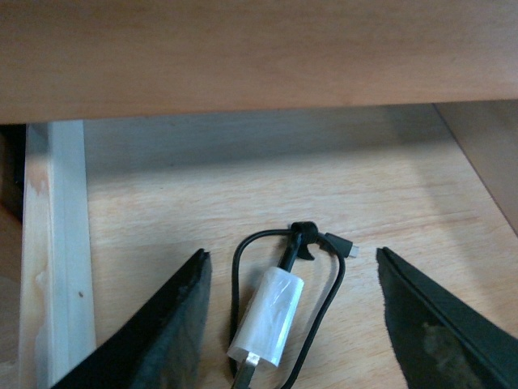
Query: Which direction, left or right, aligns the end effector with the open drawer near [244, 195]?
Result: Left.
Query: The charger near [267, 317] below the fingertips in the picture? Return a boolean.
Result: True.
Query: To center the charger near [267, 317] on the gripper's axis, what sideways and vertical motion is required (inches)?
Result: Left by 0.2 inches / down by 2.9 inches.
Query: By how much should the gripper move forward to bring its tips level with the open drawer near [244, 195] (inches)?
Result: 5.5 inches.
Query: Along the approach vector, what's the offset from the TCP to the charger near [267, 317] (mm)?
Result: 39 millimeters.
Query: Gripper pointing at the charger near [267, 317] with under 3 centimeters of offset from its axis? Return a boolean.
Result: False
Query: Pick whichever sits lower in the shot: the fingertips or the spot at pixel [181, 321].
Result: The spot at pixel [181, 321].
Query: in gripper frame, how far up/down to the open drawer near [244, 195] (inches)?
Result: Down by 2.2 inches.
